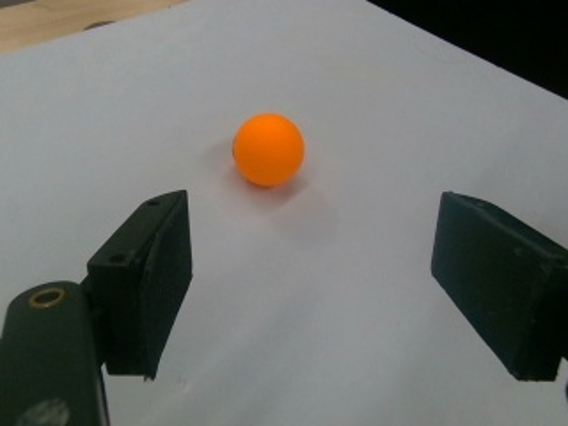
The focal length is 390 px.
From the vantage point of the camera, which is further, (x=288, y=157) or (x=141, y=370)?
(x=288, y=157)

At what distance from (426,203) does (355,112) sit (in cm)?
9.0

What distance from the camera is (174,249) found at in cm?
8.8

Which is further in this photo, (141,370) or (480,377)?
(480,377)

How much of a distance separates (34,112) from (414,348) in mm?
253

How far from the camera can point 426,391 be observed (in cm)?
17.0

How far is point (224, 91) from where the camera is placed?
277 mm

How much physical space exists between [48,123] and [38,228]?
0.079 metres

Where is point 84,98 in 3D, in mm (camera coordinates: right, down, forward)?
(-130, -75, 246)

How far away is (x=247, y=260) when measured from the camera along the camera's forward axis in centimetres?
19.4

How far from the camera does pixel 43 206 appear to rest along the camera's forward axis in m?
0.191

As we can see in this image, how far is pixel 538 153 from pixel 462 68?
114 millimetres

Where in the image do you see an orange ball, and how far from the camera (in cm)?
(268, 149), 20.3 cm

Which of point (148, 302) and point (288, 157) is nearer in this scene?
point (148, 302)

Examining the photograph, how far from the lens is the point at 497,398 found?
174 millimetres

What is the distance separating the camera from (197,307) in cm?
17.4

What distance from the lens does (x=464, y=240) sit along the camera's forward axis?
0.093 meters

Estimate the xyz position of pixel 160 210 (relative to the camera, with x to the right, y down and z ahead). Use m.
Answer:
(-0.028, -0.001, 0.088)
